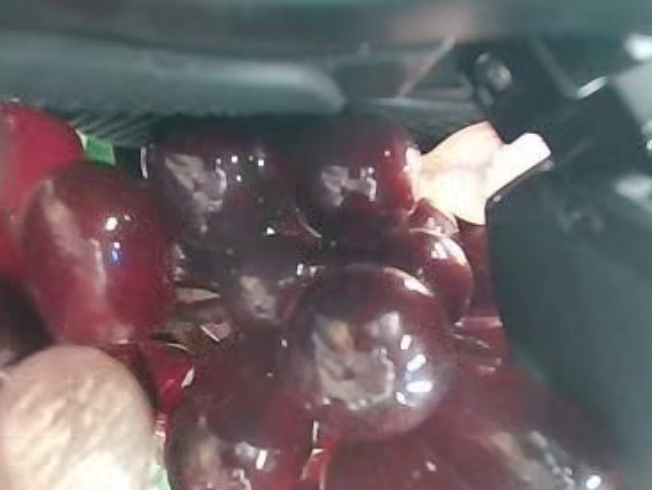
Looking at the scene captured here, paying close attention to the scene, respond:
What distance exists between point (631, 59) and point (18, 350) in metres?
0.08

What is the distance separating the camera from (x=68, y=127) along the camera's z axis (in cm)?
8.3

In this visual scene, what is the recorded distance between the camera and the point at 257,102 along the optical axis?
6.4 centimetres

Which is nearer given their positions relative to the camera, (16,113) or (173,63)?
(173,63)

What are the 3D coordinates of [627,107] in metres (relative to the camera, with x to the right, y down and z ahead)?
(0.030, -0.013, 0.061)

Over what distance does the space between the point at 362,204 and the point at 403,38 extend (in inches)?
1.02

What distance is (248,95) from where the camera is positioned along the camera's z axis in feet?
0.20

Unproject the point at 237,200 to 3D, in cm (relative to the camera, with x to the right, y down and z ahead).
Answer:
(-1.2, -0.6, 7.6)

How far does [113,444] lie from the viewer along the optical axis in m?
0.07

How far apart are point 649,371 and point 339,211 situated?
0.139ft

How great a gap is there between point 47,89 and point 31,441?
42 mm

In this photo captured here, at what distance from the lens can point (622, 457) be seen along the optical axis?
0.07m

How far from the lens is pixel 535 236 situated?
0.07m

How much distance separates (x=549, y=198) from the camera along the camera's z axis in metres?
0.07

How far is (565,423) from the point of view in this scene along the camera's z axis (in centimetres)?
7.1

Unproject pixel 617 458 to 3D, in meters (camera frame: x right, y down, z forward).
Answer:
(0.037, 0.027, 0.071)

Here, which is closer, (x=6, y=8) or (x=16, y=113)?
(x=6, y=8)

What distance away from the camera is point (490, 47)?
66mm

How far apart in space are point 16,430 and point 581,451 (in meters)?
0.07
